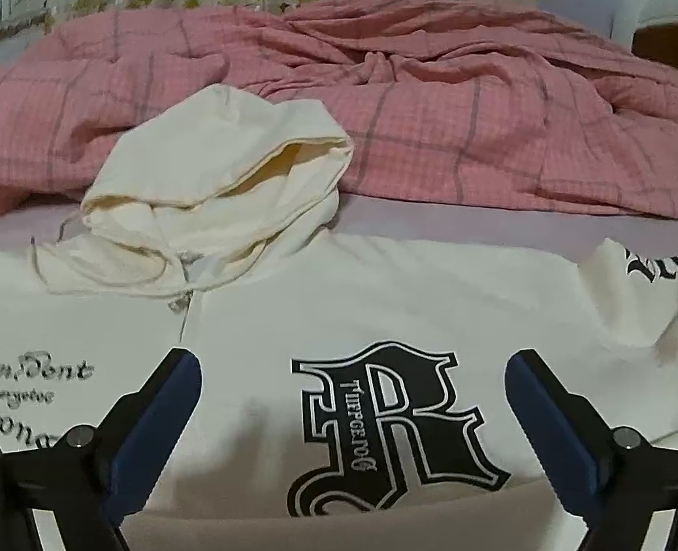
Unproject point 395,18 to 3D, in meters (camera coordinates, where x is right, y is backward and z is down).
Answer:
(0.090, -0.555, -0.417)

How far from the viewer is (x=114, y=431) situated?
0.073m

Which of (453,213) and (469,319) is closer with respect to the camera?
(469,319)

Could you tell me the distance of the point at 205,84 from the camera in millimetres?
475

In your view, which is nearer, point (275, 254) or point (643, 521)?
point (643, 521)

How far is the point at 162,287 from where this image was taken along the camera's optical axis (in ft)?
0.979

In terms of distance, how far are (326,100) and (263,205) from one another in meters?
0.185

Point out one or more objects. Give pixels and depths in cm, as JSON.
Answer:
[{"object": "cream hoodie", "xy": [355, 323], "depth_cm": 28.0}, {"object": "bed", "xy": [420, 218], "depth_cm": 40.2}]

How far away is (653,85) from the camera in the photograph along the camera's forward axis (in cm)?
50.9

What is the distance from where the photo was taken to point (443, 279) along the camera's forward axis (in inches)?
12.42

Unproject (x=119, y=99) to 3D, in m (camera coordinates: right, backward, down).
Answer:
(-0.277, -0.411, -0.212)

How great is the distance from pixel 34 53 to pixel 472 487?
32.92 inches

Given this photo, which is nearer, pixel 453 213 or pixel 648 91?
pixel 453 213

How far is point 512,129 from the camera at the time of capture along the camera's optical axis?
421 millimetres

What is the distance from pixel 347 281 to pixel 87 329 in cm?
20.5

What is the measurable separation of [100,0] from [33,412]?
3.242 feet

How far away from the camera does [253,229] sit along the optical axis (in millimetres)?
358

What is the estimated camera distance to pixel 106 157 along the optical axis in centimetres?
40.8
